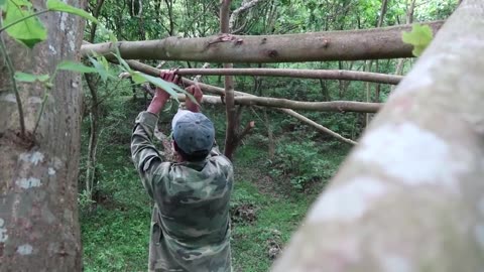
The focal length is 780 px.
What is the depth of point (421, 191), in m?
1.71
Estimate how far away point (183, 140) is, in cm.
399.5
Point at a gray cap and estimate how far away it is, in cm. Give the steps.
Position in the image: (193, 132)
Endpoints: (176, 113), (209, 151)
Size in the image = √((209 − 176)² + (151 − 113)²) = 50 px
Actual size ≈ 25.6 cm
Distance = focal length × actual size / size in the image = 780 × 25.6 / 50 = 399.4 cm
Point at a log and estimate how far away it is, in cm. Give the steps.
Position in the image: (268, 45)
Endpoints: (81, 51), (441, 24)
Size in the image = √((441 − 81)² + (51 − 24)²) = 361 px
Actual size ≈ 167.3 cm
Distance = focal length × actual size / size in the image = 780 × 167.3 / 361 = 361.5 cm
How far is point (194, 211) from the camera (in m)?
4.05
